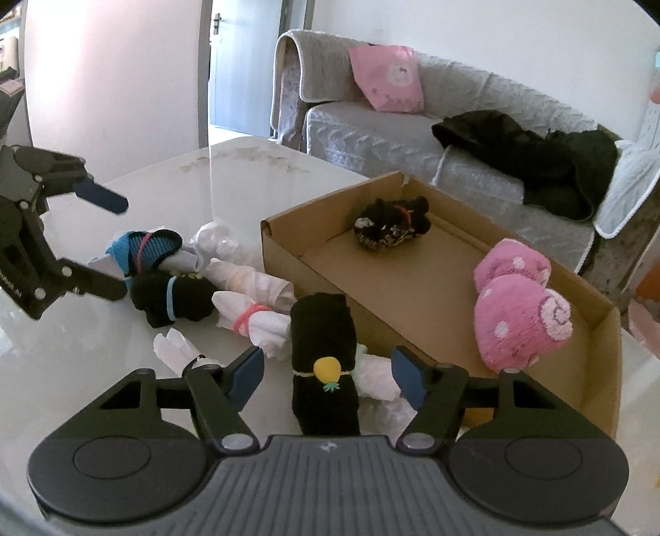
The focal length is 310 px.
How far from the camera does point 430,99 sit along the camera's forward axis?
1.263 m

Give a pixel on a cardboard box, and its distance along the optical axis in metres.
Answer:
[289,256], 0.219 metres

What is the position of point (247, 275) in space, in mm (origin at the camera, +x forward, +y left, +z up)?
(216, 58, 4)

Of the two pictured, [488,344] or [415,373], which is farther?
[488,344]

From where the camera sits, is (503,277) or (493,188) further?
(493,188)

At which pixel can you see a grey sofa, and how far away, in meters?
(371, 128), 1.039 meters

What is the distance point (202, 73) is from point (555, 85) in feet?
5.692

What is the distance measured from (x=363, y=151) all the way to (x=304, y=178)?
737 millimetres

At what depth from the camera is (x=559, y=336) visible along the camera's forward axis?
0.535 ft

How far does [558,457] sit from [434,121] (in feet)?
4.759

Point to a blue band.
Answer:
(170, 300)

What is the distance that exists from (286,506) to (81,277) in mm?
184

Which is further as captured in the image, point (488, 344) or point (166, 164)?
point (166, 164)

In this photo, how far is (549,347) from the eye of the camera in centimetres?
16.9

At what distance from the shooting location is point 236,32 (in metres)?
1.640

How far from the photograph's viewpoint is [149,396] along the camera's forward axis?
0.069 metres

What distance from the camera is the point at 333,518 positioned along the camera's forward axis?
3.7cm

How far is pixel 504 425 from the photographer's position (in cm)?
5.6

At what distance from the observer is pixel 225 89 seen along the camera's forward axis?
1.978 m

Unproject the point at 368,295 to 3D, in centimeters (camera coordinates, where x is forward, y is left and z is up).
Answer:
(25.8, -3.4, -1.2)

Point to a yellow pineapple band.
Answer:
(327, 370)
